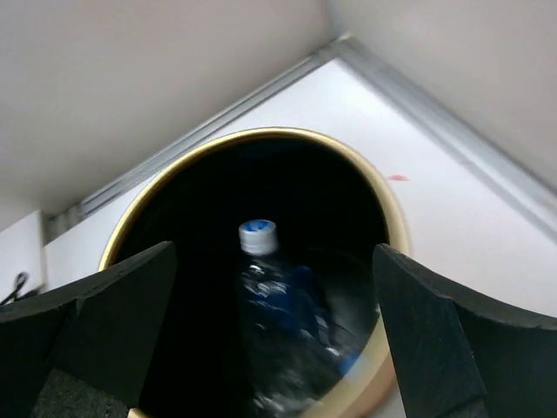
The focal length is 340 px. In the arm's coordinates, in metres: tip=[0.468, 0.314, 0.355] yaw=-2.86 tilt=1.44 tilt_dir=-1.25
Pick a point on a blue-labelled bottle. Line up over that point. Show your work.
Blue-labelled bottle: pixel (287, 305)
Where the gripper would land: (349, 359)
Error right in the image ~ -0.040 m
Error up in the image ~ 0.028 m
Image right, in the arm's axes = (cos(yaw), sin(yaw)) = (cos(-2.86), sin(-2.86)) = (-0.961, -0.278)
Image up, in the arm's axes = (-sin(yaw), cos(yaw)) = (0.278, -0.961)
Move = error right * image right + error up * image up = -0.040 * (-0.961, -0.278) + 0.028 * (0.278, -0.961) = (0.046, -0.016) m
Target = tip + move = (0.468, 0.314) + (0.046, -0.016) = (0.514, 0.298) m
Length of the move = sqrt(0.046**2 + (-0.016)**2) = 0.049 m
Lined up before moving (within 0.02 m)? 0.049 >= 0.02, so no
